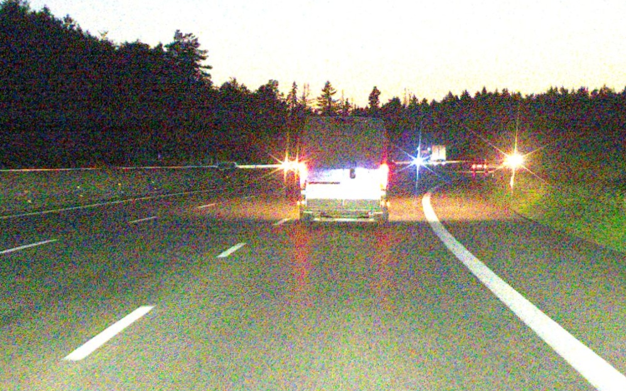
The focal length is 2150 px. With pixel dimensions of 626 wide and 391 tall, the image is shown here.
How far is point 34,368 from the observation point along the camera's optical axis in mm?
15587

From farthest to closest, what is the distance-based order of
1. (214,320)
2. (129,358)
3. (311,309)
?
(311,309) > (214,320) > (129,358)

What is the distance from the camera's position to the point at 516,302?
76.2 feet

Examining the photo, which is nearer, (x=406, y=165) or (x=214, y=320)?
(x=214, y=320)

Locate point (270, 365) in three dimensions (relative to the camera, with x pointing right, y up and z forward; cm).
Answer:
(-32, -126, 1603)

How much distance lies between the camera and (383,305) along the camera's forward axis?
22506 mm

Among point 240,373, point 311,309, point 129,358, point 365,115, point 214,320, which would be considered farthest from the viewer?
point 365,115

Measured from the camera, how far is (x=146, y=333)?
18538mm

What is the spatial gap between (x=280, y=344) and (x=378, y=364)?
192 cm

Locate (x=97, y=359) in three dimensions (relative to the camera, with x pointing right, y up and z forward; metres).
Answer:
(-1.63, -1.23, 16.36)

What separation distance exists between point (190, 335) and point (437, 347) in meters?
2.28

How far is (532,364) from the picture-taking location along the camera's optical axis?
16.2 meters

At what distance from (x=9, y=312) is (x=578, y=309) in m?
5.81

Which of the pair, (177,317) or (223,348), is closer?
(223,348)

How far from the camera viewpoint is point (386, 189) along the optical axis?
4663 cm

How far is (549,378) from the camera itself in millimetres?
15229

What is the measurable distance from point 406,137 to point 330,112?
175cm

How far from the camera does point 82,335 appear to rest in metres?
18.5

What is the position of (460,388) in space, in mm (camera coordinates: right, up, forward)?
(991, -1290, 14443)

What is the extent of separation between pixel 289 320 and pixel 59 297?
3.88m

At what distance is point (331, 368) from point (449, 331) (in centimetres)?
367

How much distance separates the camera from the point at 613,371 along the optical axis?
1569cm

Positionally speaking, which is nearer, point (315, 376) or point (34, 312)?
point (315, 376)
